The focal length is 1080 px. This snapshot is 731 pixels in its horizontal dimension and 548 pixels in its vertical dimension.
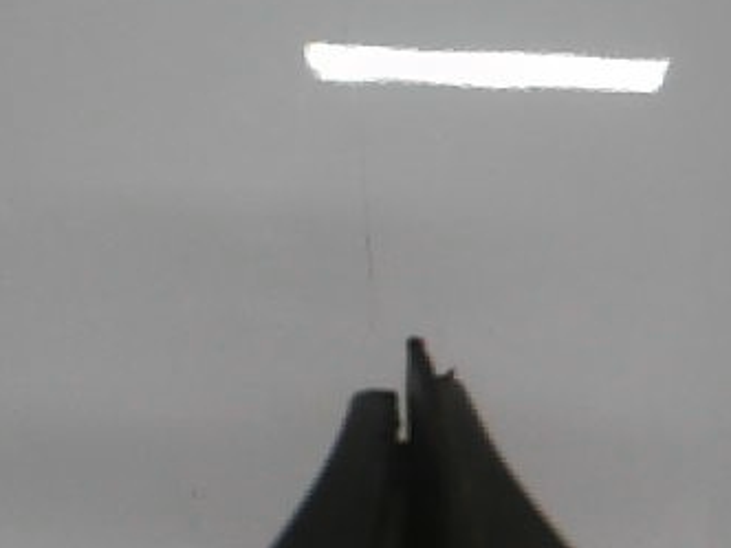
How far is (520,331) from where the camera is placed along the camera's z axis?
31.3 centimetres

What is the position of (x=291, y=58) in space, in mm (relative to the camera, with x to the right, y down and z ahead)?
(-21, -61, 305)

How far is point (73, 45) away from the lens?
30.7cm

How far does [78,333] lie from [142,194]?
44mm

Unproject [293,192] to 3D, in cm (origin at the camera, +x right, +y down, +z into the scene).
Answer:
(-2.0, -2.3, 30.9)

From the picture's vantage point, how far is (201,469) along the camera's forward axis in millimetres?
320

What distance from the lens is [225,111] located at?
1.008 ft

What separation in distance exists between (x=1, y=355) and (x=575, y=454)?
0.167 meters

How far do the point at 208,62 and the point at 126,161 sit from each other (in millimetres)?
37

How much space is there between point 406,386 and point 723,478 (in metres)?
0.096

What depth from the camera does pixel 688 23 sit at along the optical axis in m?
0.302

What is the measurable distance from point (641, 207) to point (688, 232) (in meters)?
0.015

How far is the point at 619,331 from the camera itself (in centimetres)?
31.2

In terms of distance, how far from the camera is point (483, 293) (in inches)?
12.27

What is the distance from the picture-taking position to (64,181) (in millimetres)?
311

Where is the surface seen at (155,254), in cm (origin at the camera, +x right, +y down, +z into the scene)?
(-6.0, -0.6, 31.2)

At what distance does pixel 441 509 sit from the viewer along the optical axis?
8.9cm

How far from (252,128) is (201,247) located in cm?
3.7
